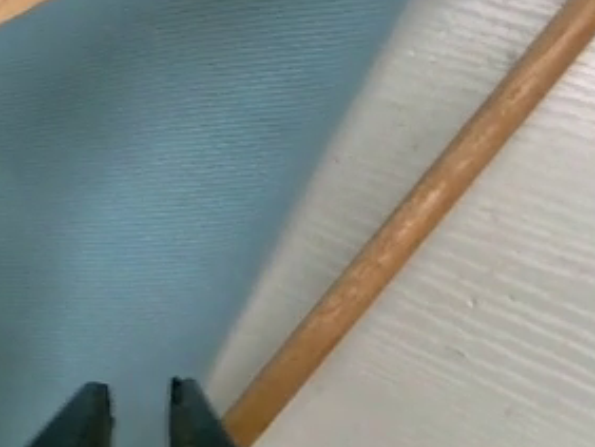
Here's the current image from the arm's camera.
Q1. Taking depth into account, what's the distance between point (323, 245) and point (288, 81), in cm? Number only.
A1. 4

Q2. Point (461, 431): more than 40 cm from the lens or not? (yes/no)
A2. No.

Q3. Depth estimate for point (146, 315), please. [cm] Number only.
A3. 22

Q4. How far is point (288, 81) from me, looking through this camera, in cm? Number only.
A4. 21

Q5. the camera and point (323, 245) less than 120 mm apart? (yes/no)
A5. No.

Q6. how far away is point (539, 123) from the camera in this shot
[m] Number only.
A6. 0.22

